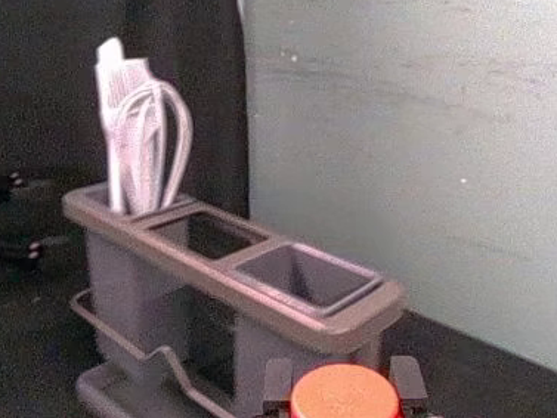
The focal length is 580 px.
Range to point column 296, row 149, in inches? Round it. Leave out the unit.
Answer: 41
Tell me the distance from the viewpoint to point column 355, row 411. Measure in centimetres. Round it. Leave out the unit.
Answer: 13
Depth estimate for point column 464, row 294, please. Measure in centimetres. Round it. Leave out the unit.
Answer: 89
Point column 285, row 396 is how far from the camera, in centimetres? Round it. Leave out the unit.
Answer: 14
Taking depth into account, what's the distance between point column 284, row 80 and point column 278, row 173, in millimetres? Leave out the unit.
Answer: 175
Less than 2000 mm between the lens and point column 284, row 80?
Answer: yes
